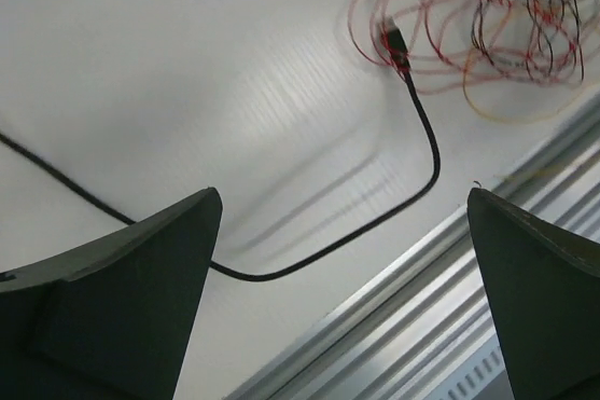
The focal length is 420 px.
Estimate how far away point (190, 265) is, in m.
0.12
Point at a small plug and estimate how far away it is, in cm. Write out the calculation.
Pixel: (393, 43)
Edges: (383, 22), (407, 69)
Size in the image = sqrt((407 - 383)^2 + (69 - 22)^2) = 53 px
Real size ≈ 4.3 cm
Distance from the camera = focal length * real size / size in the image = 420 * 4.3 / 53 = 34.1 cm
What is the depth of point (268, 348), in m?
0.35
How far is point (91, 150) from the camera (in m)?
0.30
